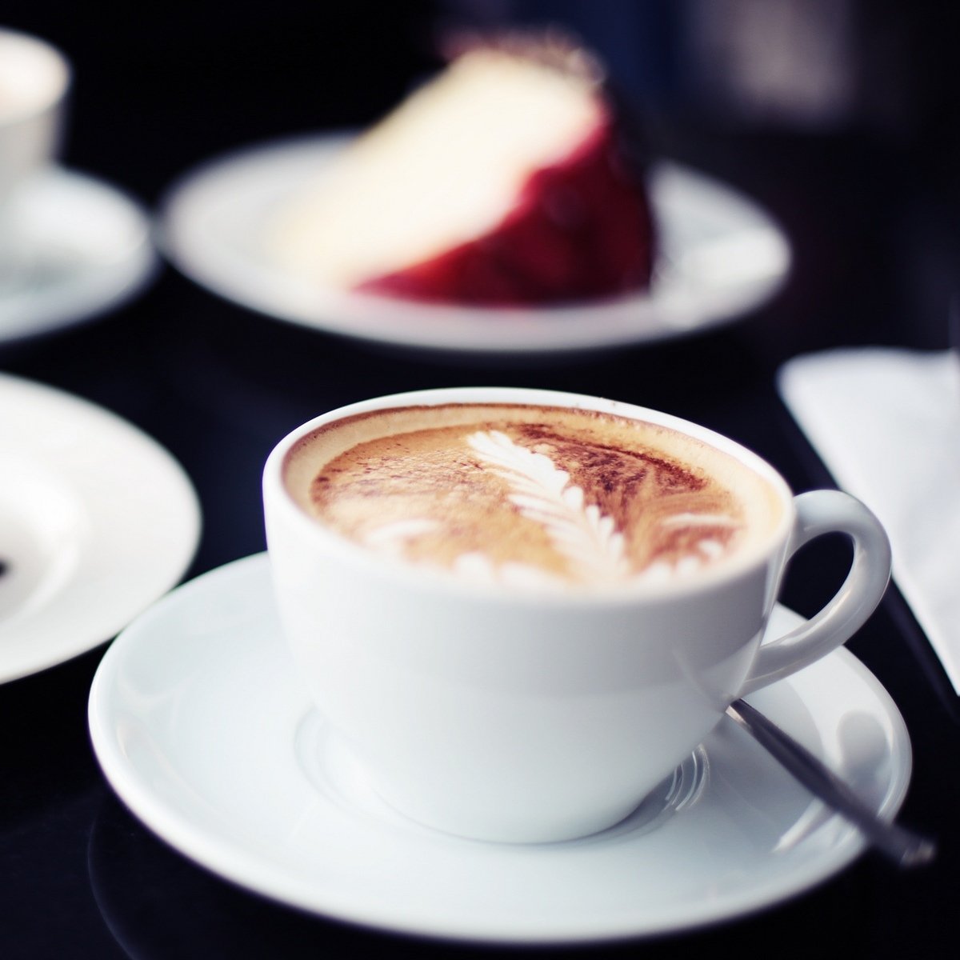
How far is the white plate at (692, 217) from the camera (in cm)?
108.9
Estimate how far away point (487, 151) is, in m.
1.113
